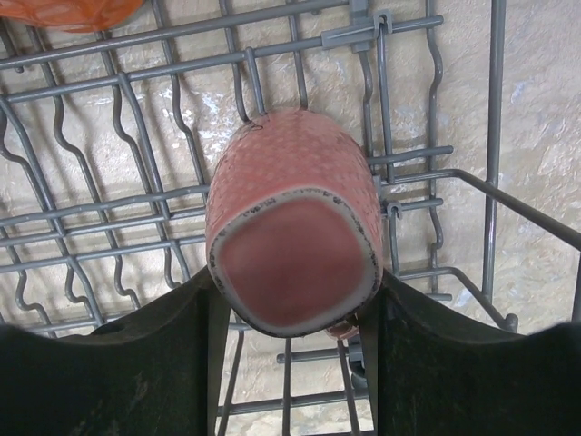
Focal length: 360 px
Taking x as the pixel column, increasing rightward, which object would argmin over x return: the pink ceramic mug at <293, 218> or the orange mug at <69, 15>?
the orange mug
Which side of the pink ceramic mug at <293, 218> is the inner side, facing the orange mug at <69, 15>, in the image, right or left?
left
If both were the same real size, which would look smaller in the photo: the orange mug at <69, 15> or the pink ceramic mug at <293, 218>?
the orange mug
Pulled directly away from the camera, would the orange mug at <69, 15> lead the way ahead of the pink ceramic mug at <293, 218>?
yes
